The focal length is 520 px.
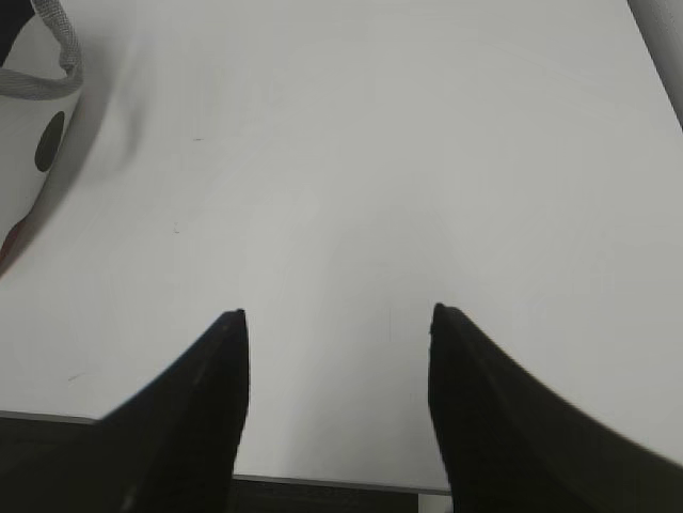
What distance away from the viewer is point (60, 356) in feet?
1.112

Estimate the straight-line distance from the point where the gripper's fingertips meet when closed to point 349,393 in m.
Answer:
0.221

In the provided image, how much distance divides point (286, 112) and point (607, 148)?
0.283 meters

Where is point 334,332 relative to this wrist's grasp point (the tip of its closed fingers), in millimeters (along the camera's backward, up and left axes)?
(-231, -39, 5)

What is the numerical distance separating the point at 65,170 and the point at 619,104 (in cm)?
49.0

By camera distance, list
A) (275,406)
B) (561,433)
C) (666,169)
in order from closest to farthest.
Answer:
(561,433)
(275,406)
(666,169)

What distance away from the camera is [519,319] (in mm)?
359

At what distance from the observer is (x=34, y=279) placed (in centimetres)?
37.1

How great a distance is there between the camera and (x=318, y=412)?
322 mm

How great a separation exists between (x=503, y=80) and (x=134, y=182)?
13.74 inches

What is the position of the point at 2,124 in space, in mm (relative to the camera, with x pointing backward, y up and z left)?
(-325, 69, 210)

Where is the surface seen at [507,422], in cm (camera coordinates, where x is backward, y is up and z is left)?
(-7.5, -2.7, -2.3)

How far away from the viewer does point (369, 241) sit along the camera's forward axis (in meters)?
0.396

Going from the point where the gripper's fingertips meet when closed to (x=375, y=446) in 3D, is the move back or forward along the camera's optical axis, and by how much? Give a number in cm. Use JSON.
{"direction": "forward", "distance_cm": 19.1}

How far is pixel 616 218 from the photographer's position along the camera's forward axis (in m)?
0.408

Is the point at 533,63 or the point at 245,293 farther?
the point at 533,63

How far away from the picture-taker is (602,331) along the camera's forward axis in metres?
0.354

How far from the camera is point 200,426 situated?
8.3cm

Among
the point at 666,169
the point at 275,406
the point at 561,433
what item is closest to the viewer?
the point at 561,433

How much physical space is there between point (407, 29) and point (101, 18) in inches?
12.65

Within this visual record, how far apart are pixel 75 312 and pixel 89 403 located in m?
0.067

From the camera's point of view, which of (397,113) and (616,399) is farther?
(397,113)

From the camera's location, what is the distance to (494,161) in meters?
0.444

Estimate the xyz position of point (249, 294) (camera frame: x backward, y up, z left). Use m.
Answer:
(-0.368, -0.041, 0.067)

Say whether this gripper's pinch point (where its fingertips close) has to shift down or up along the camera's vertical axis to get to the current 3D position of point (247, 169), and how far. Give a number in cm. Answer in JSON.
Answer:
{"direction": "up", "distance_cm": 8.2}

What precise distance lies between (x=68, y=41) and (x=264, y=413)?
291mm

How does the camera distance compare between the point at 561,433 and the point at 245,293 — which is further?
the point at 245,293
